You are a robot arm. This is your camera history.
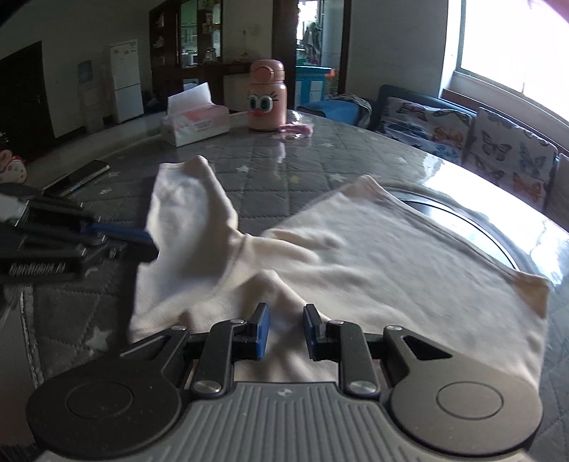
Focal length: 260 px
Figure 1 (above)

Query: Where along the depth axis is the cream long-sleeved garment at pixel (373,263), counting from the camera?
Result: 23.0cm
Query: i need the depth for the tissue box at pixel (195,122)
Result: 44.0cm
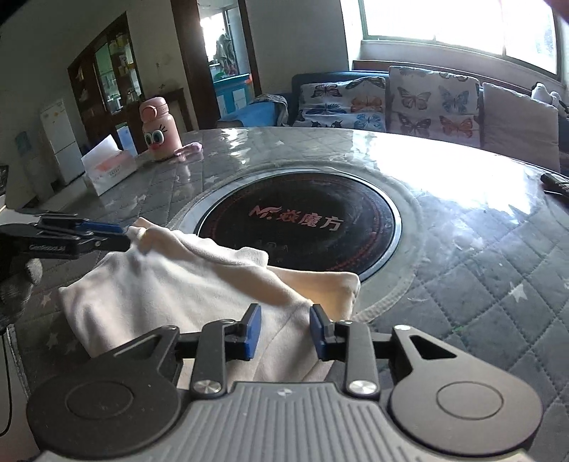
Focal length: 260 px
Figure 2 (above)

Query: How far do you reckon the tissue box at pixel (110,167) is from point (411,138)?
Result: 65.7cm
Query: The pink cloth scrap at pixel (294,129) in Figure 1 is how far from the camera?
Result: 49.4cm
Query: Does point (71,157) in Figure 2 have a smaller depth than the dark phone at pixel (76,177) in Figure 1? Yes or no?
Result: No
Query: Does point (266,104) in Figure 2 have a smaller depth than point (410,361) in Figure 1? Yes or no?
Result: No
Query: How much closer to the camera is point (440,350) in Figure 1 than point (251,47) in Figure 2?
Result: 169.2cm
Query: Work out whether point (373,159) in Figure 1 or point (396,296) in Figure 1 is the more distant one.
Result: Point (373,159) in Figure 1
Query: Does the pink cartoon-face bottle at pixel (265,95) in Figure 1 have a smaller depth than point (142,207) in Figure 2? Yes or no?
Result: No
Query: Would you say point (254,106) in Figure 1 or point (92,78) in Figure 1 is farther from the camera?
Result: Point (92,78) in Figure 1
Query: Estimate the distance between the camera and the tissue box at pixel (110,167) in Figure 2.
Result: 48.6cm
